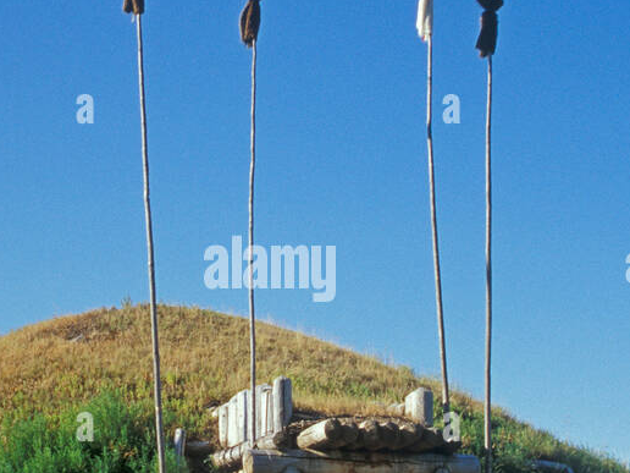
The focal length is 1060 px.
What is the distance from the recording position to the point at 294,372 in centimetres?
2415

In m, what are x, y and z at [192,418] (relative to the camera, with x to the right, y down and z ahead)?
(-2.18, 3.23, 18.43)

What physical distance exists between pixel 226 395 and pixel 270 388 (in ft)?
16.9

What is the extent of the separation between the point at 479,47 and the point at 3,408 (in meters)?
11.2

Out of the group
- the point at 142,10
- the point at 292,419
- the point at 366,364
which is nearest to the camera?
the point at 292,419

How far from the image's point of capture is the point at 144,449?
17262 millimetres

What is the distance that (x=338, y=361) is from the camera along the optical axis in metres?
26.3

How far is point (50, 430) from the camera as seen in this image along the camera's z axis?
1779 cm

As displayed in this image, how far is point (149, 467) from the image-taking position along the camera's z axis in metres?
16.6

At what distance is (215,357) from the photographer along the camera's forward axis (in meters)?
24.3

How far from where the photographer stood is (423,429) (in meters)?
14.9

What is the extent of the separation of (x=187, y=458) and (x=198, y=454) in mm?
214

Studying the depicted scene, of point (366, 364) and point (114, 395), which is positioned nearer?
point (114, 395)

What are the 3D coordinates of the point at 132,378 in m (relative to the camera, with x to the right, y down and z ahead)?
(-3.81, 2.96, 21.68)

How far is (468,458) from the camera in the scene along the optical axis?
50.5 ft

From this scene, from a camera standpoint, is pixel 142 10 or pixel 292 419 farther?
pixel 142 10

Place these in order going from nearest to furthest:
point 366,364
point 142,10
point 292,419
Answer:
1. point 292,419
2. point 142,10
3. point 366,364

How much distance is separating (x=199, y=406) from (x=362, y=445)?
18.5 ft

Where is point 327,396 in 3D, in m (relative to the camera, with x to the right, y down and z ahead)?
(0.24, 3.03, 19.78)

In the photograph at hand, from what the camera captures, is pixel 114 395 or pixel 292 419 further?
pixel 114 395

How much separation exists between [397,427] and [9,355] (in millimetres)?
12692

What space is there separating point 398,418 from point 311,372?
8.05m

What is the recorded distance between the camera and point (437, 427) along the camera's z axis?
16.8 metres
